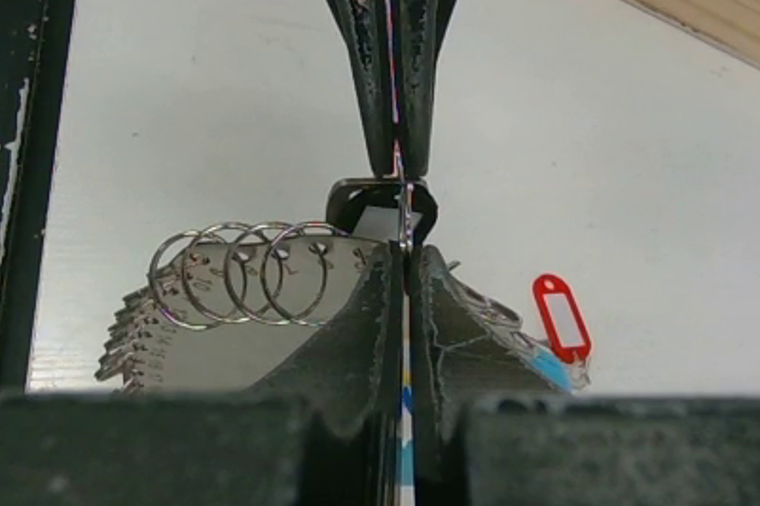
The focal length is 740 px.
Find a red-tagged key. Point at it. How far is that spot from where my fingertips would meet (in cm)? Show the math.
Where the fingertips would meet: at (409, 258), depth ≈ 14.9 cm
Red-tagged key: at (567, 334), depth ≈ 37.1 cm
Ahead = object depth − fingertip depth = 37.1 − 14.9 = 22.2 cm
Right of the fingertips ≈ 7.7 cm
Down from the fingertips ≈ 6.3 cm
Straight-line distance = √(ahead² + right² + down²) = √(22.2² + 7.7² + 6.3²) = 24.3 cm
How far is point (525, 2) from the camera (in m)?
0.517
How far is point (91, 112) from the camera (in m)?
0.344
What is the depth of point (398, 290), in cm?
11.7
